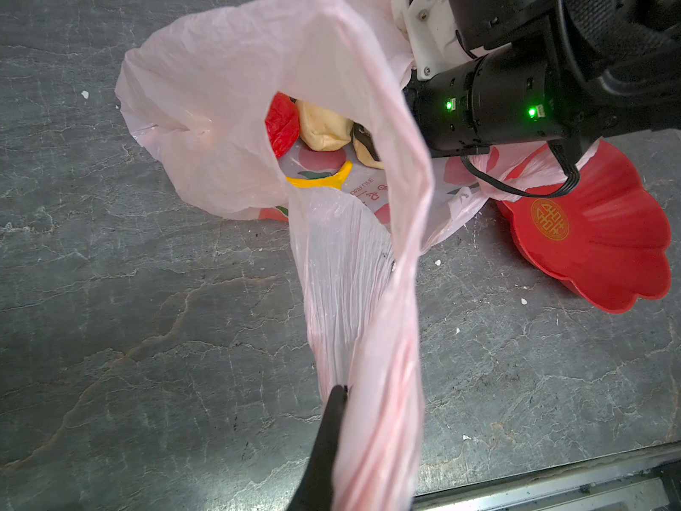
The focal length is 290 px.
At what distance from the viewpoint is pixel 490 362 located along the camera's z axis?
0.993 ft

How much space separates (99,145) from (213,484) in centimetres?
31.5

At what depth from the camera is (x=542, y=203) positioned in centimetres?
38.8

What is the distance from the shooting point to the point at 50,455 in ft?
0.717

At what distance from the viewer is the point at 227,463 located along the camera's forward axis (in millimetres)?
235

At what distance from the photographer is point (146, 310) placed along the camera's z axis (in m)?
0.258

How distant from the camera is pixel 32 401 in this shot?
226 millimetres

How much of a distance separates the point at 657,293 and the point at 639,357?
0.269 feet

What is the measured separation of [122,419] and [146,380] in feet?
0.091

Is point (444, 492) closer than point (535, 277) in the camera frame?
Yes

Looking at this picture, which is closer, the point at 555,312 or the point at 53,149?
the point at 53,149

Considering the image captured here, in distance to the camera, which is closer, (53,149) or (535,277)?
(53,149)

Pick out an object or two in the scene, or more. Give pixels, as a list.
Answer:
- yellow banana [328,181]

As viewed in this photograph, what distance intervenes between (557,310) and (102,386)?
46.2cm

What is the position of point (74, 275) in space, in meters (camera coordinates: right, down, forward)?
(-0.230, 0.016, 0.256)

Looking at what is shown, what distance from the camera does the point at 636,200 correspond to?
368mm

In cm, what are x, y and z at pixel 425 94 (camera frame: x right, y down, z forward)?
(6.3, -11.1, 20.5)

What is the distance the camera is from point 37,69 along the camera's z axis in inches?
12.20
